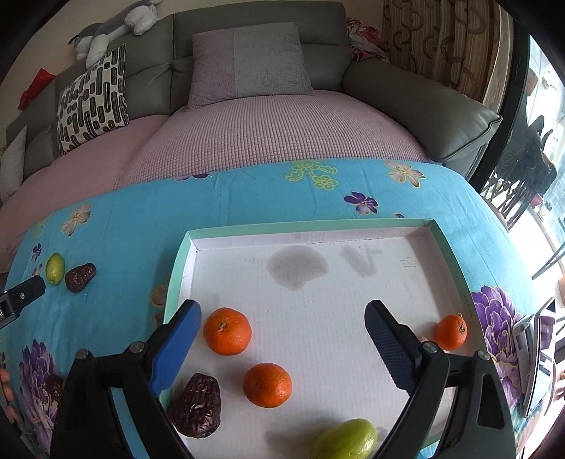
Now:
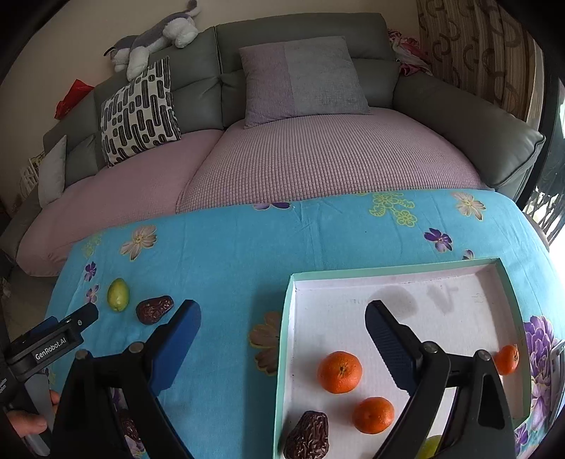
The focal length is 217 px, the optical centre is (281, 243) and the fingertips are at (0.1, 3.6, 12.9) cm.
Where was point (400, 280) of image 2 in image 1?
[308, 239]
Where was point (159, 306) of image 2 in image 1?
[83, 272]
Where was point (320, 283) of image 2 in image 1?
[218, 242]
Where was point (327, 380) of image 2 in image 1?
[210, 338]
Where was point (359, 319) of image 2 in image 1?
[257, 278]
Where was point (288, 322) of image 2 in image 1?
[181, 279]
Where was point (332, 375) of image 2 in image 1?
[213, 332]
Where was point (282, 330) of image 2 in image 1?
[171, 286]
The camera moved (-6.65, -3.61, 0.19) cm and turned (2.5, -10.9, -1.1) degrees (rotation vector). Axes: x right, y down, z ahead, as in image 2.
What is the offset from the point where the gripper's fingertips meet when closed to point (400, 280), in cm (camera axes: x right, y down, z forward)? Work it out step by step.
In image 1: (308, 239)
Lens distortion: too large to triangulate
Depth ≈ 22.1 cm
Right of the camera ≈ 13.8 cm
Down from the camera ≈ 4.4 cm
From the fingertips = (right, down, depth) - fingertips = (13.8, 4.4, 22.1) - (0.1, 3.6, 12.9) = (13.7, 0.8, 9.2) cm
Between the fingers? no
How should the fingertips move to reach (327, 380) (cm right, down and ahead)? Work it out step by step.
In image 1: (210, 338)
Lens distortion: too large to triangulate
Depth ≈ 15.1 cm
Right of the camera ≈ 3.8 cm
Down from the camera ≈ 11.4 cm
From the fingertips = (right, down, depth) - fingertips = (3.8, 11.4, 15.1) - (0.1, 3.6, 12.9) = (3.7, 7.8, 2.2) cm
Between the fingers? no
